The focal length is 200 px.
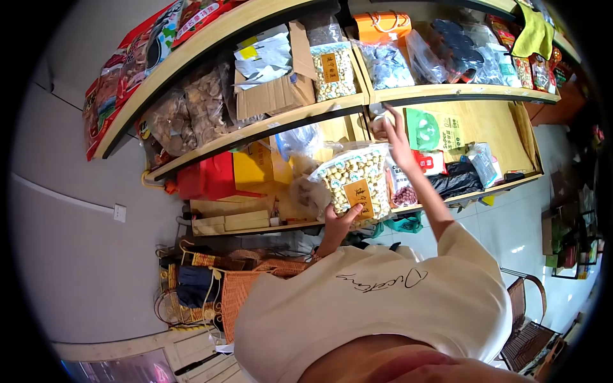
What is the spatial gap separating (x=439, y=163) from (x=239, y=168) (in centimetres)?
91.8

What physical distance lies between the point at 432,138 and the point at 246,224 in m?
1.087

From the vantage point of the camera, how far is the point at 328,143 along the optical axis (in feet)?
3.053

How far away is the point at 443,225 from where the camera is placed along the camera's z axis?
360 millimetres

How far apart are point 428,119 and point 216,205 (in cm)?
133.0

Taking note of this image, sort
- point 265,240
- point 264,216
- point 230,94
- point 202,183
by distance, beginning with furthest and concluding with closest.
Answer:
point 265,240, point 264,216, point 202,183, point 230,94

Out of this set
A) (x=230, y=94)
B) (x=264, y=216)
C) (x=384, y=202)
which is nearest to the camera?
(x=384, y=202)

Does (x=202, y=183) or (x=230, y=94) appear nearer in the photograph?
(x=230, y=94)

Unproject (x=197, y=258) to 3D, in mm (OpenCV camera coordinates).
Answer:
(-576, 337, 831)

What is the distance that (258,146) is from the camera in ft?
2.508

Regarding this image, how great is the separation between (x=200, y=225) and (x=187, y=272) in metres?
0.396

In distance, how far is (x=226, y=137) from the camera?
2.171 ft

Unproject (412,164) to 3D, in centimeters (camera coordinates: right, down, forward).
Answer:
(20.9, -5.8, 36.4)

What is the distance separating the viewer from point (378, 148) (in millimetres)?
346

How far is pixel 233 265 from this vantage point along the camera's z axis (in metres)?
1.056

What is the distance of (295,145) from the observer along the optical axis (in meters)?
0.865

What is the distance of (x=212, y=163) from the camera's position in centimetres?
86.6

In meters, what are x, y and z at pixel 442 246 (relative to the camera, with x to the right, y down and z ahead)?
(0.294, 0.120, 0.352)

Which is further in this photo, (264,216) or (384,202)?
(264,216)

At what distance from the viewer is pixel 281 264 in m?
0.907

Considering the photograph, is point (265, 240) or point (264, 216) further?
point (265, 240)

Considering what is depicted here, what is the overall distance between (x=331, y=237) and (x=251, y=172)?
48.0 cm

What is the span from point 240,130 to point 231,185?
279 mm
